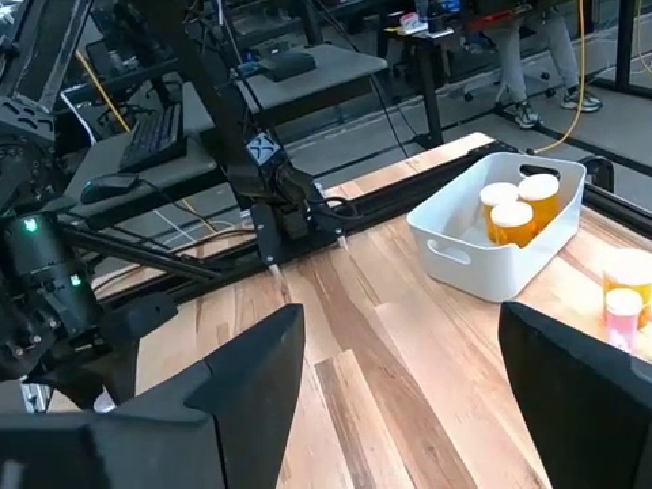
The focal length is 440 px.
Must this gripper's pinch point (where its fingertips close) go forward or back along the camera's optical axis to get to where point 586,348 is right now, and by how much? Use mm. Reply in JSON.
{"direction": "back", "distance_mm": 34}

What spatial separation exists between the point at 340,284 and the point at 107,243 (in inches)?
11.99

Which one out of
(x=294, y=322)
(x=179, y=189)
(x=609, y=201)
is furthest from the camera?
(x=179, y=189)

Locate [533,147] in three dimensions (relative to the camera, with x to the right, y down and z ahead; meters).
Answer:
(1.239, -0.581, 2.523)

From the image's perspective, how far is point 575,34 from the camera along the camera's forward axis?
10.431 ft

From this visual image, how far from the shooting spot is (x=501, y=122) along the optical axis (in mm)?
2942

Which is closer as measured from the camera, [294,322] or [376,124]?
[294,322]

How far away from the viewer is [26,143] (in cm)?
36.3

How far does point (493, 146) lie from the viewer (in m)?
0.732

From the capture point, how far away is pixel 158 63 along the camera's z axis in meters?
3.371

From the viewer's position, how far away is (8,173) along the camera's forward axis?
1.159 ft

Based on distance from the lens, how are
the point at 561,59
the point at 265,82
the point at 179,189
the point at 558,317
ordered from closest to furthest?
the point at 558,317
the point at 179,189
the point at 265,82
the point at 561,59

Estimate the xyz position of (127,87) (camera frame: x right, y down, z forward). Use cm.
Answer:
(-144.8, -114.9, 334.7)

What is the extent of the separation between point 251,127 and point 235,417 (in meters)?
0.559

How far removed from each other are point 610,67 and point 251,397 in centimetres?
395.3

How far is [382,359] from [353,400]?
2.12 inches

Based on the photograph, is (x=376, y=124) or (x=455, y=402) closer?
(x=455, y=402)

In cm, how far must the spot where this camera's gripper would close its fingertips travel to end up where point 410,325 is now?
38.8

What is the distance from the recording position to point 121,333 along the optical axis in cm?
37.6

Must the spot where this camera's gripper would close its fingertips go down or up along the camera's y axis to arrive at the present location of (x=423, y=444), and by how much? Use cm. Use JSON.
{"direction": "down", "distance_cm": 15.0}

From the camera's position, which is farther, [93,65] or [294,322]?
[93,65]

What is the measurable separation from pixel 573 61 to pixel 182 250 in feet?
9.558

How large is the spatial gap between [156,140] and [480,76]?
124.56 inches

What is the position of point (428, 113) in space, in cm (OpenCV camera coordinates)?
(67.4, -85.6, 282.4)

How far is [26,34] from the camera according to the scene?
38.4 cm

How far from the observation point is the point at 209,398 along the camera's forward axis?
2.47 inches

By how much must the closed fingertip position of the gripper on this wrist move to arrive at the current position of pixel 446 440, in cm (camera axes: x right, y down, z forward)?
(8.0, 14.6, 25.1)
